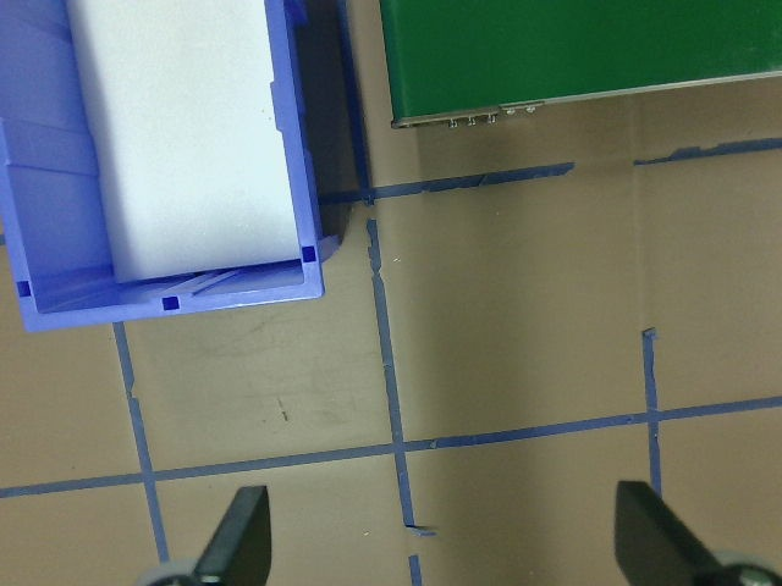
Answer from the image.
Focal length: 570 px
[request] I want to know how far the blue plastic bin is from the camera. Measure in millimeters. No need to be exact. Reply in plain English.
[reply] Judging by eye, the blue plastic bin is 399 millimetres from the camera.
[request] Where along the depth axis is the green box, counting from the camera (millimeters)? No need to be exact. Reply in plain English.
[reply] The depth at the green box is 410 millimetres.
